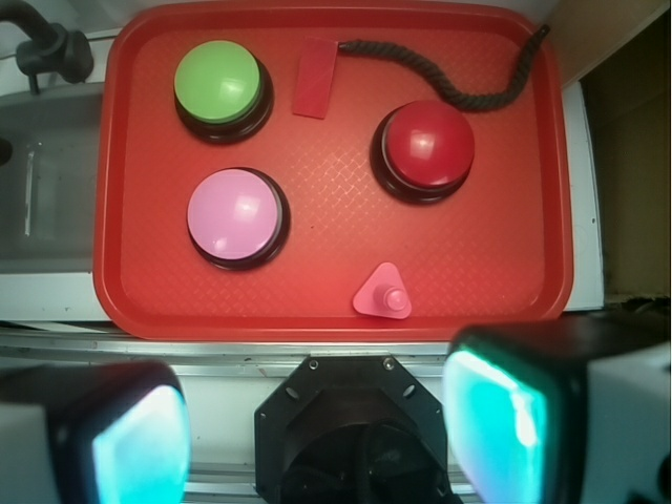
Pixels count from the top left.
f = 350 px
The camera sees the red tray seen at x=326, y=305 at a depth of 29.2 centimetres.
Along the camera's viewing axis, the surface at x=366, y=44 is 30.0 centimetres out.
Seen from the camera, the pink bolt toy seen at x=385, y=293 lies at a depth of 27.7 centimetres.
